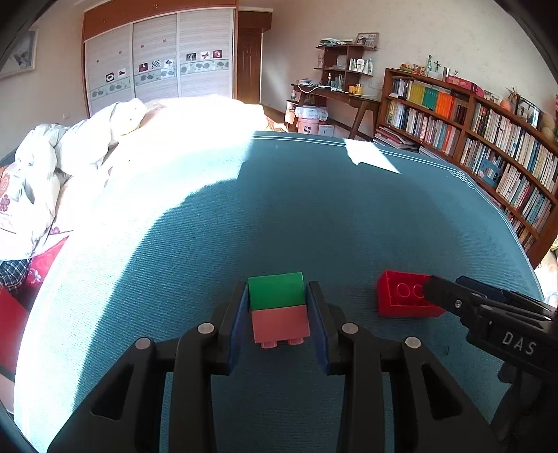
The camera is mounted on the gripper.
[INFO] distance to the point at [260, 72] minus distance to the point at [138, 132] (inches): 128.3
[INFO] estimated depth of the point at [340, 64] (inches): 70.6
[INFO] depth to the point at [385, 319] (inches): 5.5
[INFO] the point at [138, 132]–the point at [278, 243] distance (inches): 29.9
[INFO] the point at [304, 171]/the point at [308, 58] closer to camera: point at [304, 171]
